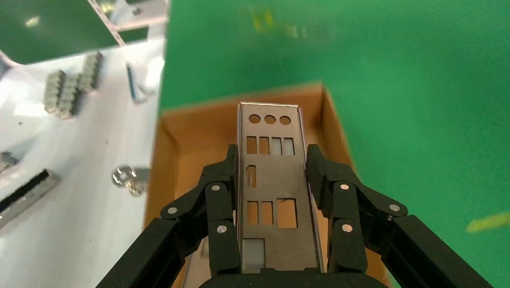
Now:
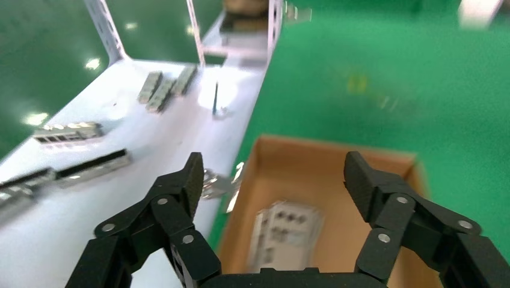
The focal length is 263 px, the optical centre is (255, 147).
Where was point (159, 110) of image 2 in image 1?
[72, 113]
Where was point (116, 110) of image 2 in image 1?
[24, 129]
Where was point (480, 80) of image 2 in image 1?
out of view
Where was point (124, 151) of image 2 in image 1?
[46, 172]
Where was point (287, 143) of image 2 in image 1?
[194, 111]
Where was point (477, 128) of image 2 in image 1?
[389, 31]
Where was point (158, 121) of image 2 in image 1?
[76, 126]
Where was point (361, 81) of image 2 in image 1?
[268, 15]
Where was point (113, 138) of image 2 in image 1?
[30, 161]
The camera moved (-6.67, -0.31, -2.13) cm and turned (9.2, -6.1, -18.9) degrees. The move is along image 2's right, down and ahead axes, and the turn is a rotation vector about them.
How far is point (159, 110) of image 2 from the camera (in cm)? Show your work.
In image 1: (72, 113)
Lens distortion: small
Without the rotation = (72, 113) rotated by (-9.2, 6.1, 18.9) degrees = (126, 107)
Shift in x = 126 - 159 = -33 px
Pixels from centre = 126 - 255 = -129 px
Depth = (focal length * move right - pixels from centre * move ahead) / shift = (263 * (-6.67) - (-129) * (-2.13)) / (-33) = (-1754.21 - 274.77) / (-33) = -2028.98 / (-33) = 61.5 cm
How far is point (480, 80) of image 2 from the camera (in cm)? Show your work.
In image 1: out of view, so can't triangulate
Depth ≈ 47.2 cm
